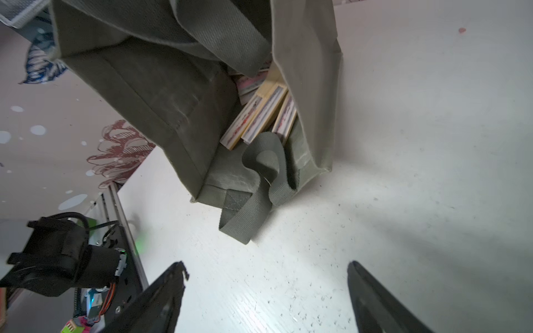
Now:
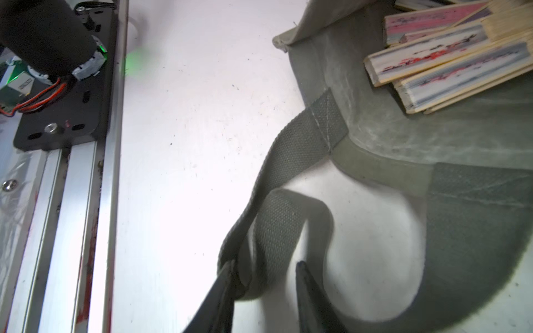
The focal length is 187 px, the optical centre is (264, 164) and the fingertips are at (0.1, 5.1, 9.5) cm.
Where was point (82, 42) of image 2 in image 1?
[112, 256]
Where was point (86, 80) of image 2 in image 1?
[123, 273]
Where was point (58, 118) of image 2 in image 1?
[119, 302]
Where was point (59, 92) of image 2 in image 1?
[114, 289]
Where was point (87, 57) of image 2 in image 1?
[117, 261]
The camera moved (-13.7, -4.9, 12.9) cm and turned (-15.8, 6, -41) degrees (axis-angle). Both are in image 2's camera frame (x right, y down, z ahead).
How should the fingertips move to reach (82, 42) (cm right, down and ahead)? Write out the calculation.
Match in image 1: (112, 256)
Lens distortion: small, but non-square pixels can throw off triangulation
Depth ~ 18.7 cm
Right of the camera ~ -18.3 cm
Down from the camera ~ -11.4 cm
Offset = (right, down, depth) - fingertips = (-18.3, -11.4, 18.7) - (0.1, 5.1, 9.5) = (-18.4, -16.5, 9.2) cm
Would closing now pinch that exact spot? no
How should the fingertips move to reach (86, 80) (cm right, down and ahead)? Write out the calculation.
Match in image 1: (123, 273)
Lens distortion: small, but non-square pixels can throw off triangulation
Depth ~ 19.6 cm
Right of the camera ~ -18.7 cm
Down from the camera ~ -8.2 cm
Offset = (right, down, depth) - fingertips = (-18.7, -8.2, 19.6) - (0.1, 5.1, 9.5) = (-18.8, -13.3, 10.1) cm
Would closing now pinch that exact spot? no
